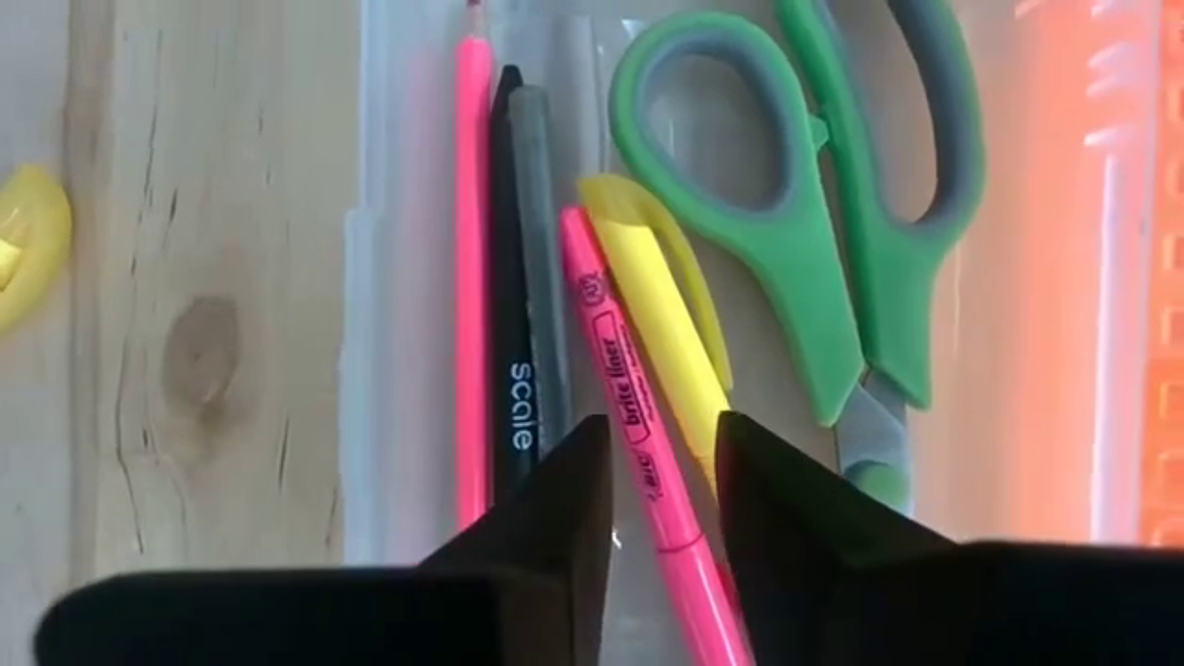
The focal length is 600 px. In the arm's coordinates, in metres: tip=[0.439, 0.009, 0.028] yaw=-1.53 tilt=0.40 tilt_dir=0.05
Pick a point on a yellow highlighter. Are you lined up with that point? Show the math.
Yellow highlighter: pixel (670, 317)
Where the gripper would land: (655, 426)
Gap right in the picture ≈ 0.003 m
Gap up in the picture ≈ 0.023 m
Picture right, in the arm's axes = (cos(yaw), sin(yaw)) = (cos(-1.53), sin(-1.53)) = (0.041, -0.999)
Picture up, in the arm's axes = (-sin(yaw), cos(yaw)) = (0.999, 0.041)
Move = gap right * picture right + gap up * picture up = 0.003 * (0.041, -0.999) + 0.023 * (0.999, 0.041) = (0.023, -0.002) m
Target = tip + move = (0.439, 0.009) + (0.023, -0.002) = (0.462, 0.007) m
Distance to move = sqrt(0.023^2 + (-0.002)^2) = 0.023 m
Lined up (within 0.02 m)? 0.023 >= 0.02, so no
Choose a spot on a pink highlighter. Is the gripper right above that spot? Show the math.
Pink highlighter: pixel (629, 426)
Where the gripper would land: (655, 426)
Gap right in the picture ≈ -0.006 m
Gap up in the picture ≈ 0.000 m
Picture right, in the arm's axes = (cos(yaw), sin(yaw)) = (cos(-1.53), sin(-1.53)) = (0.041, -0.999)
Picture up, in the arm's axes = (-sin(yaw), cos(yaw)) = (0.999, 0.041)
Move = gap right * picture right + gap up * picture up = -0.006 * (0.041, -0.999) + 0.000 * (0.999, 0.041) = (0.000, 0.006) m
Target = tip + move = (0.439, 0.009) + (0.000, 0.006) = (0.439, 0.015) m
Distance to move = sqrt(0.000^2 + 0.006^2) = 0.006 m
Lined up (within 0.02 m)? 0.006 < 0.02, so yes
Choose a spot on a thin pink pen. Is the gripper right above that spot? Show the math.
Thin pink pen: pixel (474, 278)
Where the gripper would land: (655, 426)
Gap right in the picture ≈ -0.039 m
Gap up in the picture ≈ 0.031 m
Picture right, in the arm's axes = (cos(yaw), sin(yaw)) = (cos(-1.53), sin(-1.53)) = (0.041, -0.999)
Picture up, in the arm's axes = (-sin(yaw), cos(yaw)) = (0.999, 0.041)
Move = gap right * picture right + gap up * picture up = -0.039 * (0.041, -0.999) + 0.031 * (0.999, 0.041) = (0.029, 0.040) m
Target = tip + move = (0.439, 0.009) + (0.029, 0.040) = (0.468, 0.049) m
Distance to move = sqrt(0.029^2 + 0.040^2) = 0.049 m
Lined up (within 0.02 m)? 0.049 >= 0.02, so no
